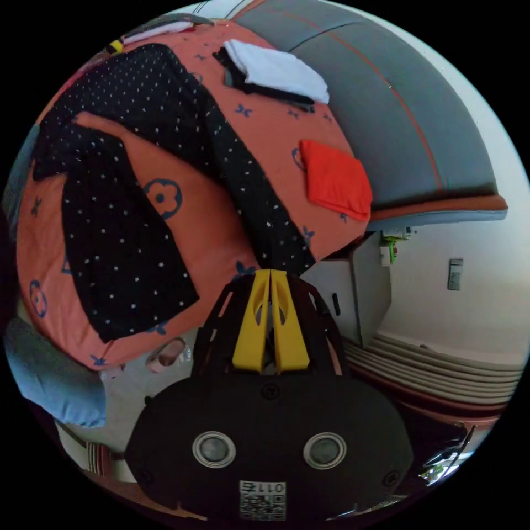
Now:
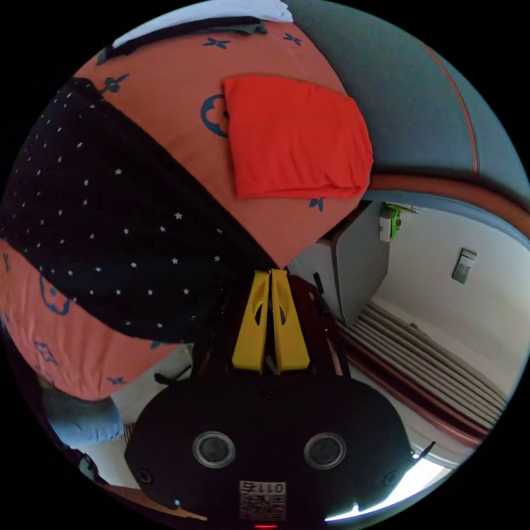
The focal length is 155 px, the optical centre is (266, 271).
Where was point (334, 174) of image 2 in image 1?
[352, 202]
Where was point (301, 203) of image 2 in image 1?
[335, 216]
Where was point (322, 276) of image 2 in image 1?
[340, 296]
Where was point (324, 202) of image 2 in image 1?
[347, 219]
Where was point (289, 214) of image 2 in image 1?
[330, 220]
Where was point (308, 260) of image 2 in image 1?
[328, 282]
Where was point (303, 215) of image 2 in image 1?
[337, 223]
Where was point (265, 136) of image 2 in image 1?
[322, 175]
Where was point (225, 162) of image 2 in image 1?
[303, 183]
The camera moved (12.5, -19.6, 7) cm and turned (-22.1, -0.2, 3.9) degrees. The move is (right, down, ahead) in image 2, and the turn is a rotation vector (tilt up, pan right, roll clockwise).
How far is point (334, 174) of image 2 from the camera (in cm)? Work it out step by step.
Same point in image 1: (352, 202)
Lens distortion: too large to triangulate
Estimated depth ≈ 22.3 cm
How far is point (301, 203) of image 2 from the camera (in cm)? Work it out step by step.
Same point in image 1: (335, 216)
Lens distortion: too large to triangulate
Estimated depth ≈ 24.1 cm
